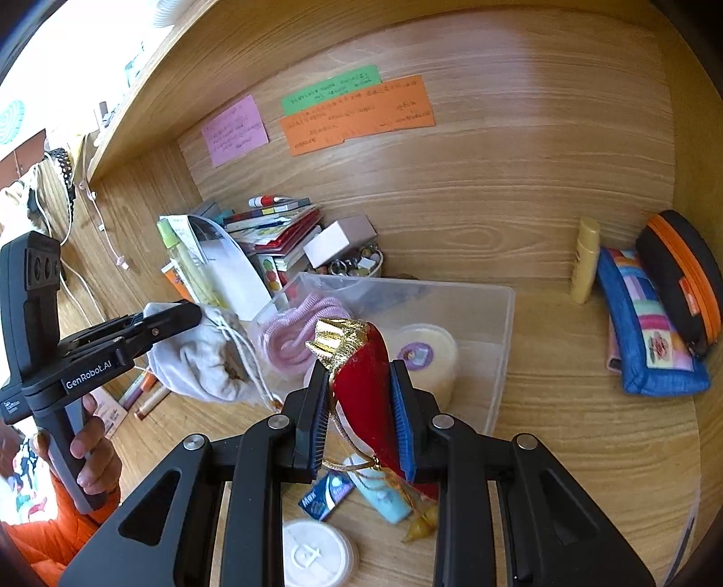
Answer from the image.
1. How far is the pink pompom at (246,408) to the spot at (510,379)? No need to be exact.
The camera can't see the pink pompom from here.
2. Where in the image do you see the small dark blue packet, and how far from the camera (in m)?
(326,492), 0.20 m
3. Can you tell how much farther the camera is from the spot at (430,271) than from the spot at (363,140)? No need to be exact.
Depth difference is 0.08 m.
4. The pale blue tube — depth? No need to be exact.
0.17 m or so.
5. Would you say the spot at (296,398) lies more than 0.06 m from where the camera is?
yes
6. Find a round cream lidded tub. Give the pixel, then the depth in m.
(424,356), 0.21 m
